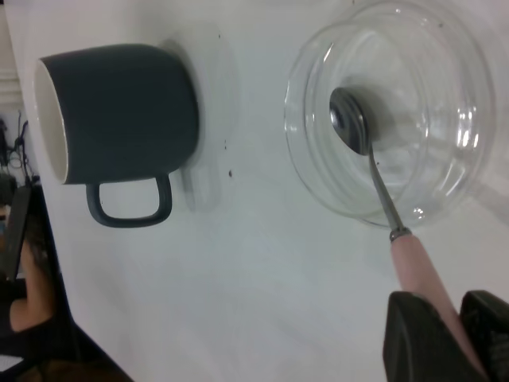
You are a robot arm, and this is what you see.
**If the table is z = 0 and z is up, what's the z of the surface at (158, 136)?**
1.3 inches.

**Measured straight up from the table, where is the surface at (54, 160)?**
3.4 inches.

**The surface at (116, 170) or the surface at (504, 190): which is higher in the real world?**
The surface at (116, 170).

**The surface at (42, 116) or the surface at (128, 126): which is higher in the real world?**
The surface at (42, 116).

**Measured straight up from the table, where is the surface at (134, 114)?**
1.9 inches.

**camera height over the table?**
6.2 inches.

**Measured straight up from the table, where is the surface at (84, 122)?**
3.1 inches.

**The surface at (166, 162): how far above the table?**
1.0 inches.

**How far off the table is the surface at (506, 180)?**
0.0 inches.

